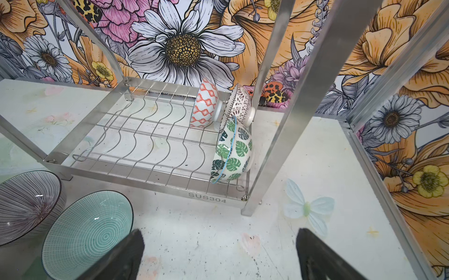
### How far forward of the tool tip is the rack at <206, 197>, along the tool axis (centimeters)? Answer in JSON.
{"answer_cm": 15}

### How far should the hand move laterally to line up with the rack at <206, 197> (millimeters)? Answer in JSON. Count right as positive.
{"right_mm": -21}

